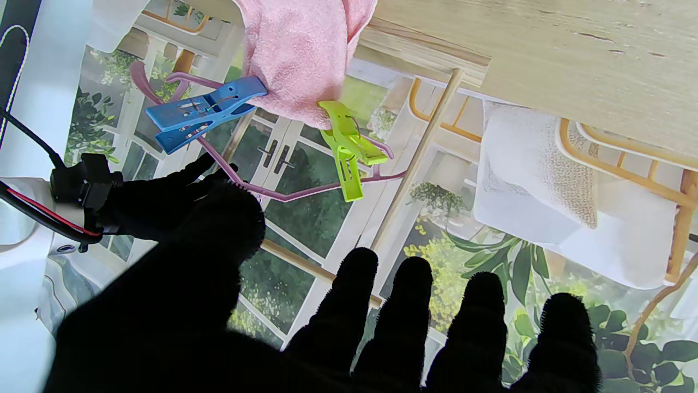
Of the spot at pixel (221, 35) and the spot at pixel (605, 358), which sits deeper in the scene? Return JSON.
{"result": "spot at pixel (221, 35)"}

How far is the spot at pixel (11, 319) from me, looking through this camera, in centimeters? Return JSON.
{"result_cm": 107.0}

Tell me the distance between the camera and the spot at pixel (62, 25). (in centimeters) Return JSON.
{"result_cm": 86.4}

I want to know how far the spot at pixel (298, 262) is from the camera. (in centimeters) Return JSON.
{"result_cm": 45.5}

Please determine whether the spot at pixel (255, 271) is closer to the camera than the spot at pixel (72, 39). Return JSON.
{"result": true}

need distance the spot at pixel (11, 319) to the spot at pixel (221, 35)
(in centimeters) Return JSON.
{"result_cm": 128.7}

